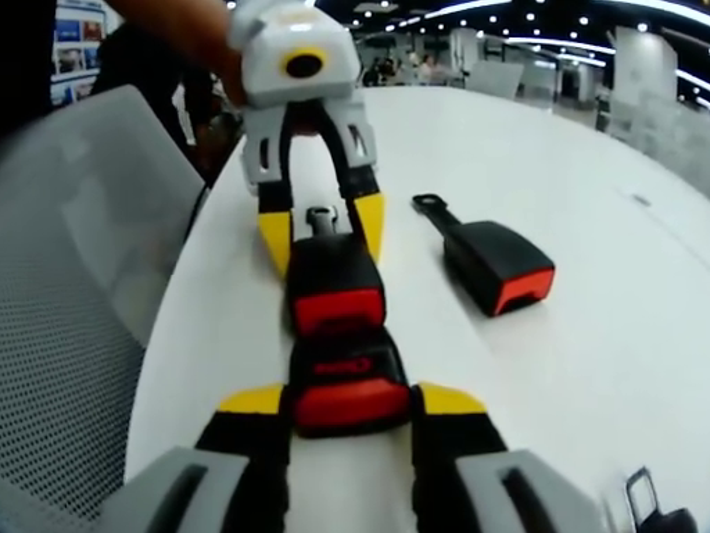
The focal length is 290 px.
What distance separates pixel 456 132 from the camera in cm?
51.9

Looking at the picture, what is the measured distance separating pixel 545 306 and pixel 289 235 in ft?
0.576

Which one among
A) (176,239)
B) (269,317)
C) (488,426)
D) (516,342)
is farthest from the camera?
(176,239)

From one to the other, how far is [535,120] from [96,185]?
3.453 feet

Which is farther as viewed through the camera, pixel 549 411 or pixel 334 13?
pixel 334 13

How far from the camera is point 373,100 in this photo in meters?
0.949

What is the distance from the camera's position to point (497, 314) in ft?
0.509

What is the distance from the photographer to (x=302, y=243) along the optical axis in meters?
0.187

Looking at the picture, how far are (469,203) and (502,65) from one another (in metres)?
1.498

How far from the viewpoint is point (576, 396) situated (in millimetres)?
111

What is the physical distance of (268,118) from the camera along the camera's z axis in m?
0.181

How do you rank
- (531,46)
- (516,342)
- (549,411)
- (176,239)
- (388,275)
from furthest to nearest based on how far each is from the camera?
(531,46)
(176,239)
(388,275)
(516,342)
(549,411)

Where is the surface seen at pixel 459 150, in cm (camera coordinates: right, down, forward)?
(16.6, -18.0, 41.3)

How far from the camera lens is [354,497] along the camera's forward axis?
0.299 feet

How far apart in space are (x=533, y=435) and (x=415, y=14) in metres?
6.922

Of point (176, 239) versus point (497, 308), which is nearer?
point (497, 308)

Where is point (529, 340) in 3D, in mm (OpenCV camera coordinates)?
(101, 43, 144)

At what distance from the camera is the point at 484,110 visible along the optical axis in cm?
78.2

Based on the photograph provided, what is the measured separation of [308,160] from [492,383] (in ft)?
1.233

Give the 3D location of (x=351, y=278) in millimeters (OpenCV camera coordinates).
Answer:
(-2, 6, 150)

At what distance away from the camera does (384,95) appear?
1.106m

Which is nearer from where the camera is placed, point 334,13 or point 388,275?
point 388,275

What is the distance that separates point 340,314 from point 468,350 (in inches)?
2.81
